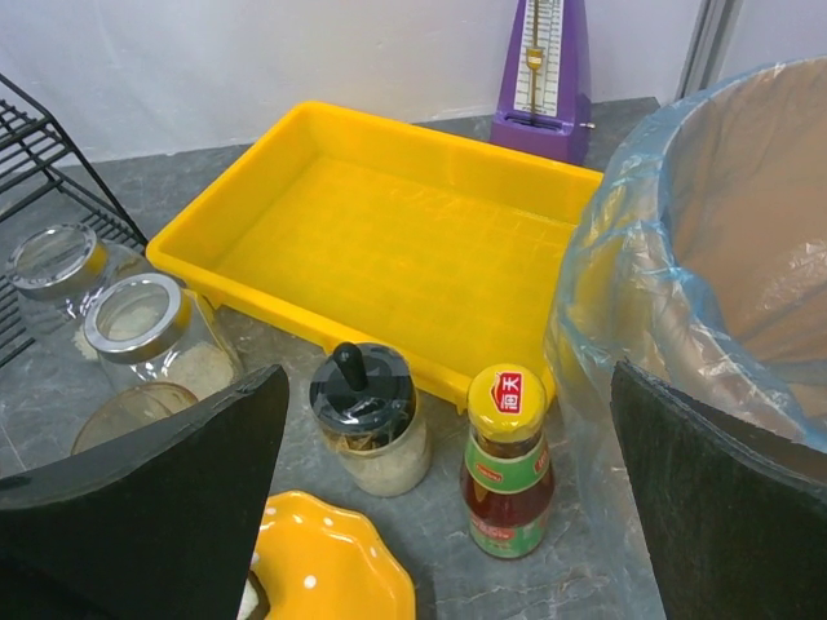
A robot computes the horizontal offset from the yellow cap at column 505, row 399 to the black-lidded jar at column 372, row 426 in image pixels, with x increasing rightward. Is that offset positive or negative?

Negative

In a swap of the yellow cap at column 505, row 399 and the black-lidded jar at column 372, row 426, is the yellow cap at column 505, row 399's trip across the image toward the right or left?

Left

